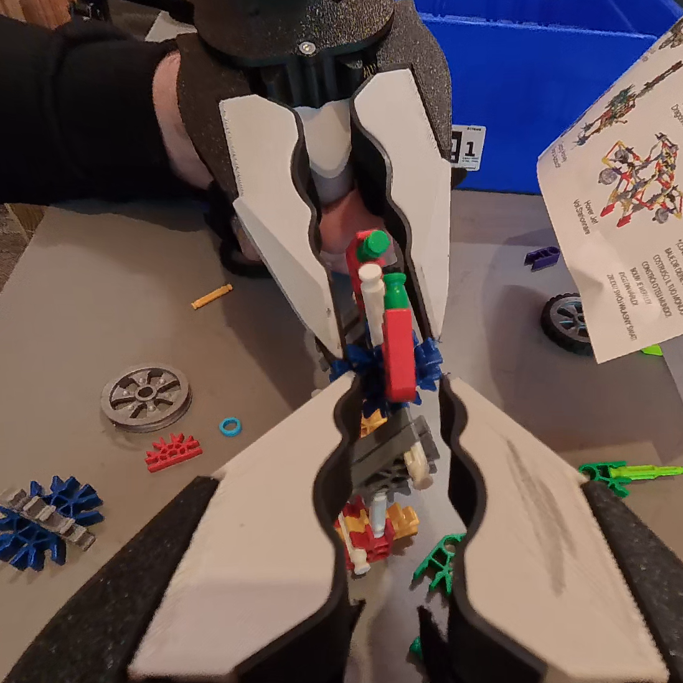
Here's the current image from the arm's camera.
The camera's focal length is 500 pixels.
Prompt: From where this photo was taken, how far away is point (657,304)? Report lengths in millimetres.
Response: 151

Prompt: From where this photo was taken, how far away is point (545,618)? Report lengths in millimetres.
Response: 60

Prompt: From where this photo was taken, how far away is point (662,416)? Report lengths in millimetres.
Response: 233

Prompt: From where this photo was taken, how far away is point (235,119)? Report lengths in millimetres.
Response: 198

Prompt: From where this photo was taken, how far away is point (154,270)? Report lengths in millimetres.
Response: 326

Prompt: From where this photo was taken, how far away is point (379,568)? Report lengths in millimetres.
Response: 185

